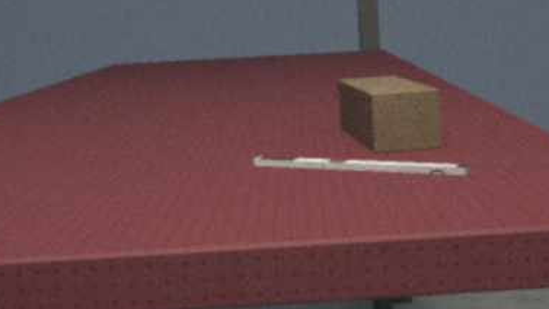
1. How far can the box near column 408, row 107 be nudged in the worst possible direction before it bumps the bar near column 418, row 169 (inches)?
1.9 inches
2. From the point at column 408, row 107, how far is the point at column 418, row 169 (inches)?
3.5 inches
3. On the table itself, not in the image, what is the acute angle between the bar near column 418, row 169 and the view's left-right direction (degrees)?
31 degrees
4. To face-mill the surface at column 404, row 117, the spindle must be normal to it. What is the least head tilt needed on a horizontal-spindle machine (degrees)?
0 degrees
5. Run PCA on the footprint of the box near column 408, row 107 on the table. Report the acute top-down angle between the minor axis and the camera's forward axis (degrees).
84 degrees
